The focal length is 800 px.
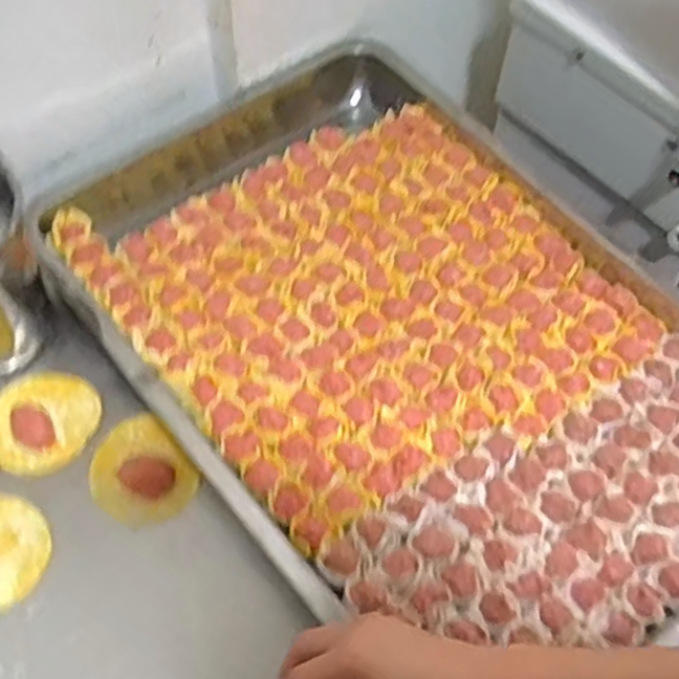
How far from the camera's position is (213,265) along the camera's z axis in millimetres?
666

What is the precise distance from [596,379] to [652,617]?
0.183 m

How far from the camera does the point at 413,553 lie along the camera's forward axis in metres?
0.531

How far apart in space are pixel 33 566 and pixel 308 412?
0.738 ft

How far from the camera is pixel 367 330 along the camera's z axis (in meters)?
0.638

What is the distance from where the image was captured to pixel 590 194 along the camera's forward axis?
851 millimetres

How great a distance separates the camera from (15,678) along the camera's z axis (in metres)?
0.501

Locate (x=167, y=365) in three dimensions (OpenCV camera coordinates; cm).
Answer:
(-13.2, 2.1, 61.4)

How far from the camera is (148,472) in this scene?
23.26 inches

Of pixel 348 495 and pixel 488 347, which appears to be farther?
pixel 488 347

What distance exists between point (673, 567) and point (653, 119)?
1.331ft

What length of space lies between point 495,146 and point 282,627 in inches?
17.68

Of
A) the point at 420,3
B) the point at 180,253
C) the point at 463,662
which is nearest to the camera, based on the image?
the point at 463,662

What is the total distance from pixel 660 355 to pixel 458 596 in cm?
25.3

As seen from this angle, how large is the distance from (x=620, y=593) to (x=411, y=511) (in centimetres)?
15.0

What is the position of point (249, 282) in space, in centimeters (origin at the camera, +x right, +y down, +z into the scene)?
(-7.2, -4.3, 65.1)

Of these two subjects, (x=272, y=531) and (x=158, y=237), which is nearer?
(x=272, y=531)

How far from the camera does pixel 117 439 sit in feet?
1.976

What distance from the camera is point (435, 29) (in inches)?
36.00

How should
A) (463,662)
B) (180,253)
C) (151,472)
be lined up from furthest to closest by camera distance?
(180,253)
(151,472)
(463,662)

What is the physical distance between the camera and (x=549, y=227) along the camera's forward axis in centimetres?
69.3

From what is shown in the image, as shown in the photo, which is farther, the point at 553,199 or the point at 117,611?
the point at 553,199

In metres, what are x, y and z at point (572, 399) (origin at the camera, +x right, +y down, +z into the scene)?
(0.175, 0.047, 0.605)
